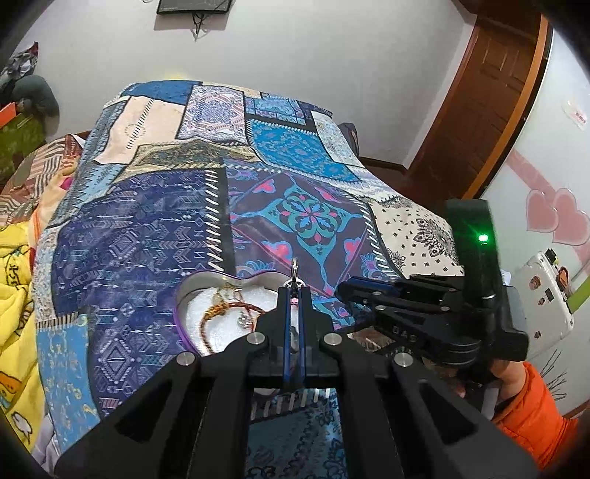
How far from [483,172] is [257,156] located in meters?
1.166

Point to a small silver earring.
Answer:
[294, 271]

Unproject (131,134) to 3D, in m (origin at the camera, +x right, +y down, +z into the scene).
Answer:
(-0.365, -0.229, 0.363)

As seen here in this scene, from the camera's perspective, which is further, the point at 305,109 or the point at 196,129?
the point at 305,109

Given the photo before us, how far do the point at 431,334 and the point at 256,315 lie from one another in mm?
123

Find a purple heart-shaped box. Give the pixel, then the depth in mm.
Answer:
[180,323], 125 mm

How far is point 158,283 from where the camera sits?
0.165m

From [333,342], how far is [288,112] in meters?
0.722

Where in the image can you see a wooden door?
(490, 92)

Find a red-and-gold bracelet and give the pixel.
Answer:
(219, 310)

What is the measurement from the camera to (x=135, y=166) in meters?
0.285

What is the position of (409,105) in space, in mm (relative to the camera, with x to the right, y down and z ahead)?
(991, -1158, 1559)

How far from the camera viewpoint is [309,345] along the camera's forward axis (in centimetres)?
7.8

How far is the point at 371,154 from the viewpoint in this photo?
1902mm

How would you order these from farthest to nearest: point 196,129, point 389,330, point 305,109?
point 305,109 → point 196,129 → point 389,330

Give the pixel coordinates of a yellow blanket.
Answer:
(15, 276)

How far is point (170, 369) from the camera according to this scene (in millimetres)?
54

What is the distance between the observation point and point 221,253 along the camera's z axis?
208 millimetres

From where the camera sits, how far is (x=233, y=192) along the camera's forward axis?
0.821 feet

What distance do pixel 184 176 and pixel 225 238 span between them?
0.101 meters

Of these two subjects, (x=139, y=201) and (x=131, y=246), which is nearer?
(x=131, y=246)

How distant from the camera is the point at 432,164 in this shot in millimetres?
1752
